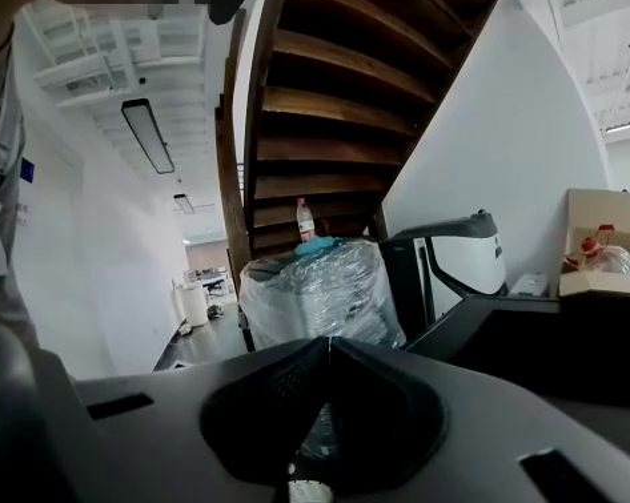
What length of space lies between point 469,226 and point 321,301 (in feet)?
2.68

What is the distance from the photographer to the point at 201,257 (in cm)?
585.9

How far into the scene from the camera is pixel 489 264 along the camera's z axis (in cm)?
79.6

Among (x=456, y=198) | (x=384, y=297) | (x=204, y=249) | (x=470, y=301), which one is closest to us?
(x=470, y=301)

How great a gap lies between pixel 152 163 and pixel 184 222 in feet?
12.19

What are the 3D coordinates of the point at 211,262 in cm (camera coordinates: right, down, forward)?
(-327.3, 37.2, 605.4)

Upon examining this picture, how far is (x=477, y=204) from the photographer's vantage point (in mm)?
1098

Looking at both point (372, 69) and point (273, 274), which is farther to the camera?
point (372, 69)

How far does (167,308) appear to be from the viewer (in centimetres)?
304.7

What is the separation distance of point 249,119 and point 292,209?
822 millimetres

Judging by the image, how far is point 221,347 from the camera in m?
2.45

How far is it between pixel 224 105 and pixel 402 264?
1.60 metres

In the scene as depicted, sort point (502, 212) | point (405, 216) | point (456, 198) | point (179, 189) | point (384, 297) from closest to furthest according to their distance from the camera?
point (384, 297), point (502, 212), point (456, 198), point (405, 216), point (179, 189)

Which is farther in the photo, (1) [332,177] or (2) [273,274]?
(1) [332,177]

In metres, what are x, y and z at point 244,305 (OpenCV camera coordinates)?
(-0.329, 0.251, 0.909)

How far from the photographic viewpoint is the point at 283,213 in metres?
1.58

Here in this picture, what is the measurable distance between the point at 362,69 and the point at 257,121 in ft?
1.98

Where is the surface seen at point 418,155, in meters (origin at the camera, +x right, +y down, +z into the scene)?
(0.819, -0.769, 1.380)

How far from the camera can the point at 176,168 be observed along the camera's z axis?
266.3 cm

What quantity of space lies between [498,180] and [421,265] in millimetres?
780

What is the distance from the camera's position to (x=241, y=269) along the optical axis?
57.83 inches

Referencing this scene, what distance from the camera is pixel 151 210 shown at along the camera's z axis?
3.05m

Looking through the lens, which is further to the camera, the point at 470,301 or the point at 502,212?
the point at 502,212
